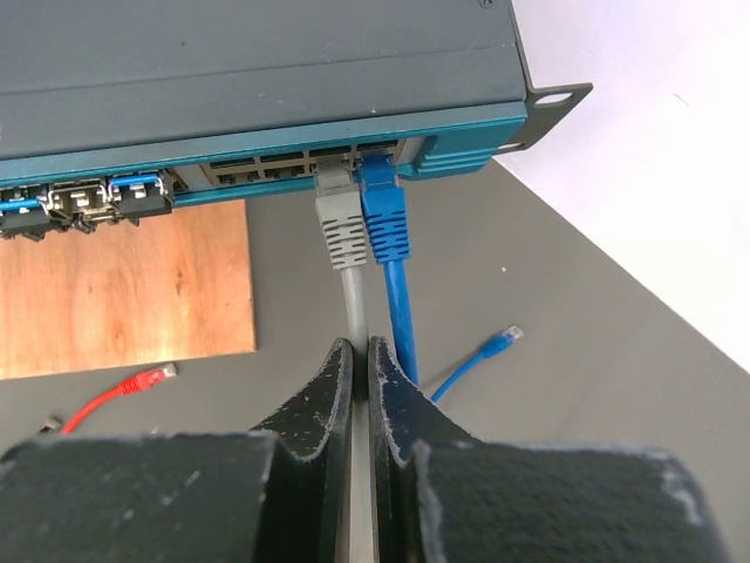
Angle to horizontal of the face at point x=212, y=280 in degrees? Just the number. 1
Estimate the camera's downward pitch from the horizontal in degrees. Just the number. 76
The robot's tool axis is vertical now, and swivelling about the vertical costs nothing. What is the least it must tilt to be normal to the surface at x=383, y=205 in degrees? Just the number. 7
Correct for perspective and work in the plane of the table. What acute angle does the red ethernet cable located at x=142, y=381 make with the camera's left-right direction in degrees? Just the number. 30
